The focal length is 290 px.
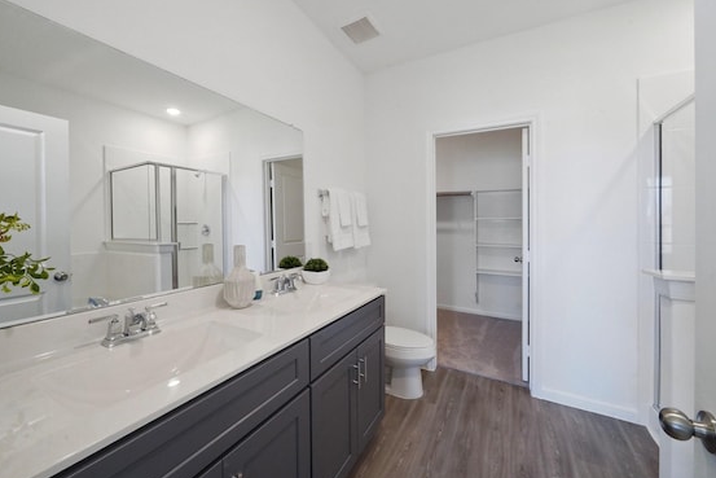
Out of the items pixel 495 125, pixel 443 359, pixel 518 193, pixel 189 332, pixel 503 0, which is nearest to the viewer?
pixel 189 332

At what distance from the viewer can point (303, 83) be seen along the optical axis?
195cm

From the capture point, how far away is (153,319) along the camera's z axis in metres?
1.04

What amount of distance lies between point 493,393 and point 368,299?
143 centimetres

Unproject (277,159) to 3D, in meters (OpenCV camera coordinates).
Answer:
(-0.50, -0.48, 1.75)

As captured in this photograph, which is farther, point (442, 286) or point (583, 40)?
point (442, 286)

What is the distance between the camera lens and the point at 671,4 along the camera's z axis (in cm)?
182

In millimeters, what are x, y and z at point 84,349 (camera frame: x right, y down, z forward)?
(-873, 348, 897)

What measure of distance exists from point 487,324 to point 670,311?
2.26 metres

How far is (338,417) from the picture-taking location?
130cm

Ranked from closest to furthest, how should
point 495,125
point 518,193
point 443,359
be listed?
1. point 495,125
2. point 443,359
3. point 518,193

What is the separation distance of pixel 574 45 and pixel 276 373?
8.85 ft

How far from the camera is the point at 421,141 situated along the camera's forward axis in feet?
8.27

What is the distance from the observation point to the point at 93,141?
95cm

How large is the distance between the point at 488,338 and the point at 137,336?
3.20 metres

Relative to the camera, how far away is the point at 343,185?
2.40 meters

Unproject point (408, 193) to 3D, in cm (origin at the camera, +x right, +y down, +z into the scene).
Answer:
(43, -40, 259)

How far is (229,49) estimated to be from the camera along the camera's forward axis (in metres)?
1.41

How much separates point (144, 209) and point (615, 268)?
2687mm

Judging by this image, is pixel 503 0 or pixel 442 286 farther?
pixel 442 286

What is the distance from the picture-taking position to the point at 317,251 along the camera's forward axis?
211 cm

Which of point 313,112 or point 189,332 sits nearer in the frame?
point 189,332

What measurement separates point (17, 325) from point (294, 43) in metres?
1.93
